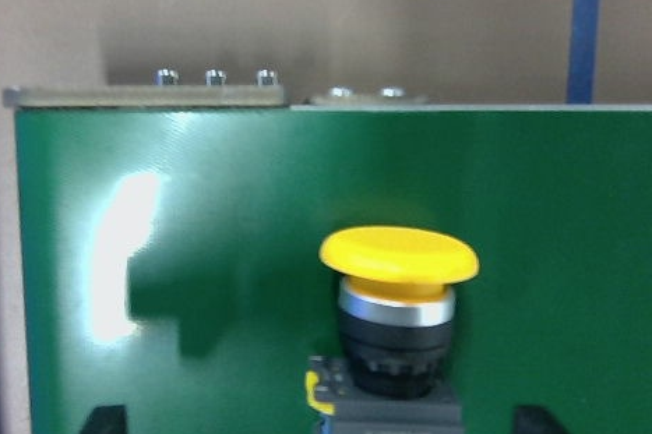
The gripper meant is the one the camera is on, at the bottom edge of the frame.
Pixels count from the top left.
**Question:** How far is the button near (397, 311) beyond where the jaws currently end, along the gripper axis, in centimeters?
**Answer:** 1.5 centimeters

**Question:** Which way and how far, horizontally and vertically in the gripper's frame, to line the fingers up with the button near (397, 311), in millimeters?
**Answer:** 20 millimeters to the right, 23 millimeters up

